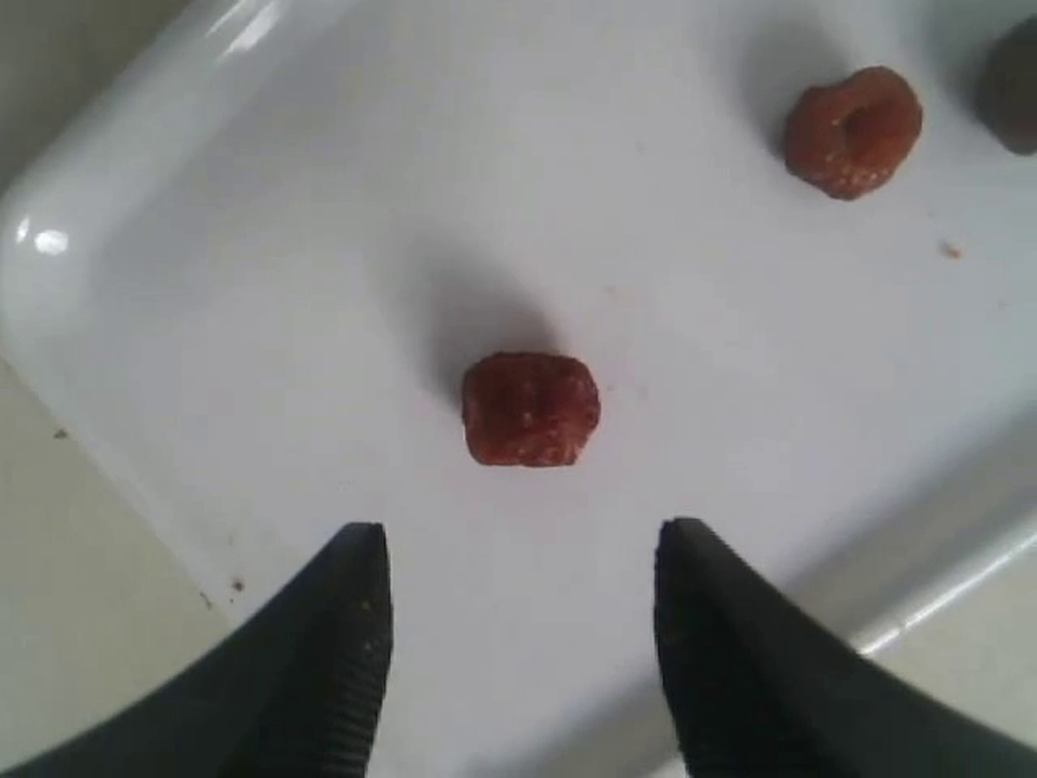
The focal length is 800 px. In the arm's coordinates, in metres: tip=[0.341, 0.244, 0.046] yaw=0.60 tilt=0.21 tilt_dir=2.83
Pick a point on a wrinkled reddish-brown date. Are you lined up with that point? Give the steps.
Wrinkled reddish-brown date: at (530, 406)
Spot straight below the gripper: (547, 480)
Error right in the image ≈ -0.003 m
Error up in the image ≈ 0.017 m
Image right, in the arm's axes = (cos(yaw), sin(yaw)) = (cos(0.60), sin(0.60)) = (0.825, 0.565)
Image up, in the arm's axes = (-sin(yaw), cos(yaw)) = (-0.565, 0.825)
Move = error right * image right + error up * image up = -0.003 * (0.825, 0.565) + 0.017 * (-0.565, 0.825) = (-0.012, 0.012) m
New position = tip + move = (0.341, 0.244) + (-0.012, 0.012) = (0.329, 0.256) m
Length of the move = sqrt((-0.012)^2 + 0.012^2) = 0.017 m
Lined up (within 0.02 m)? 0.017 < 0.02, so yes
